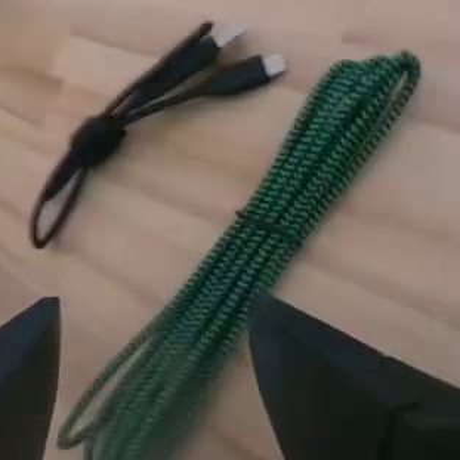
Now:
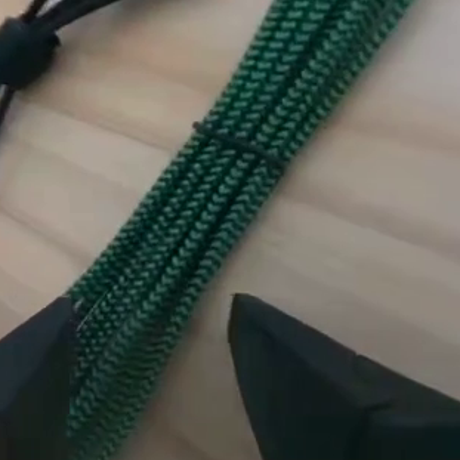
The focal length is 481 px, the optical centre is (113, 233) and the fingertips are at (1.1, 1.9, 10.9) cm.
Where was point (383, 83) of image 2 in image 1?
[372, 183]
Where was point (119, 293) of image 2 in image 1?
[182, 329]
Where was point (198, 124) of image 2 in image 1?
[239, 212]
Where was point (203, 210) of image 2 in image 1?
[243, 273]
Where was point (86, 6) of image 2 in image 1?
[146, 111]
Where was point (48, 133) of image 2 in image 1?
[113, 199]
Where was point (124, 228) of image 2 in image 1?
[187, 284]
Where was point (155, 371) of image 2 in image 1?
[207, 383]
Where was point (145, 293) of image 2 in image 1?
[202, 330]
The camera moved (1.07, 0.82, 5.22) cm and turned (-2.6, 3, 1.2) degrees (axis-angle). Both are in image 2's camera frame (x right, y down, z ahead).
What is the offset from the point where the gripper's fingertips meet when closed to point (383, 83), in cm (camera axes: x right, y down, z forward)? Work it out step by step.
Same point in image 1: (372, 183)
Lens distortion: small
Corrected for the turn = (372, 183) rotated by (2.6, -3, -1.2) degrees = (340, 157)
Disparity in y = 157 − 83 = 74 px
Pixels from centre = 157 − 233 = -76 px
Depth = (focal length × move down − pixels from centre × move ahead) ÷ disparity = (481 × 0.82 − (-76) × 5.22) ÷ 74 = (394.42 − (-396.72)) ÷ 74 = 791.14 ÷ 74 = 10.7 cm
Right of the camera = (x − centre x) × depth ÷ focal length = (383 − 113) × 10.7 ÷ 481 = 6.0 cm
Down from the camera = (y − centre y) × depth ÷ focal length = (83 − 233) × 10.7 ÷ 481 = -3.3 cm
Offset = (right, down, depth) − fingertips = (6.0, -3.3, 10.7) − (1.1, 1.9, 10.9) = (4.9, -5.2, -0.2) cm
If I closed now, would that point be between the fingertips? no
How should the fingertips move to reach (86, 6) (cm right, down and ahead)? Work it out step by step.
Same point in image 1: (146, 111)
Lens distortion: small
Corrected for the turn = (146, 111) rotated by (2.6, -3, -1.2) degrees = (118, 87)
Disparity in y = 87 − 6 = 81 px
Pixels from centre = 87 − 233 = -146 px
Depth = (focal length × move down − pixels from centre × move ahead) ÷ disparity = (481 × 0.82 − (-146) × 5.22) ÷ 81 = (394.42 − (-762.12)) ÷ 81 = 1156.54 ÷ 81 = 14.3 cm
Right of the camera = (x − centre x) × depth ÷ focal length = (86 − 113) × 14.3 ÷ 481 = -0.8 cm
Down from the camera = (y − centre y) × depth ÷ focal length = (6 − 233) × 14.3 ÷ 481 = -6.7 cm
Offset = (right, down, depth) − fingertips = (-0.8, -6.7, 14.3) − (1.1, 1.9, 10.9) = (-1.9, -8.6, 3.4) cm
If I closed now, would that point be between the fingertips? no
